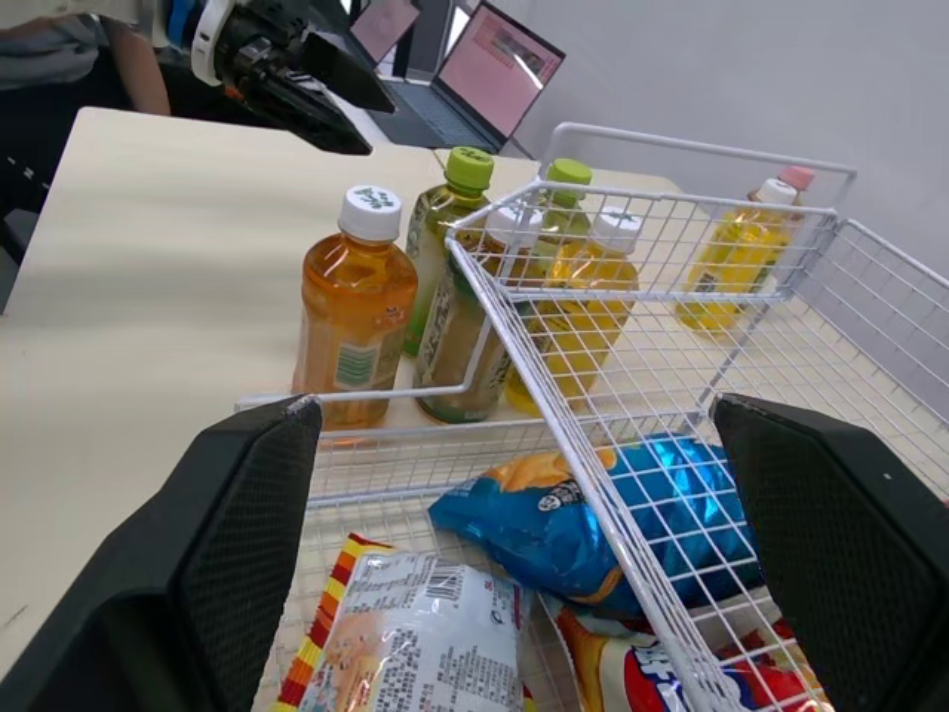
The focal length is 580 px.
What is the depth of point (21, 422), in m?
0.307
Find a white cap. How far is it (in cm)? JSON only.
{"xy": [371, 214], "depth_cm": 27.4}
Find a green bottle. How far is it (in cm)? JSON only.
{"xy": [447, 203], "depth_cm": 35.9}
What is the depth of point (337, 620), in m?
0.246
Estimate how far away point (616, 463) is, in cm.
25.1
